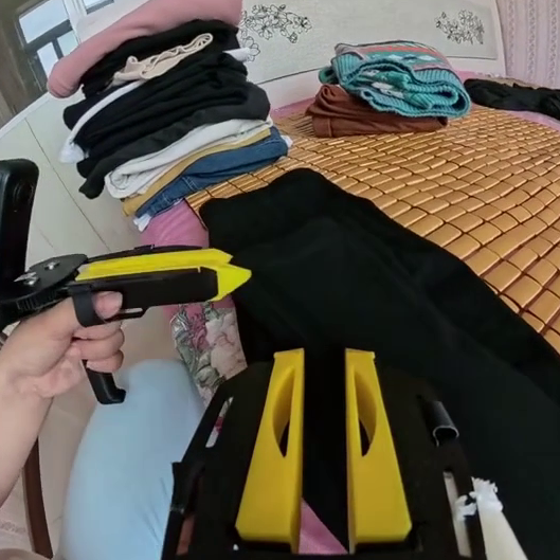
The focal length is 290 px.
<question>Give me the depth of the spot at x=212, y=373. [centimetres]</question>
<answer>26.7</answer>
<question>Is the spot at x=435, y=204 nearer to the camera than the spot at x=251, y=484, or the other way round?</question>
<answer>spot at x=251, y=484</answer>
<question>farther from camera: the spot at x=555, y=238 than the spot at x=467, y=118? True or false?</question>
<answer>false</answer>
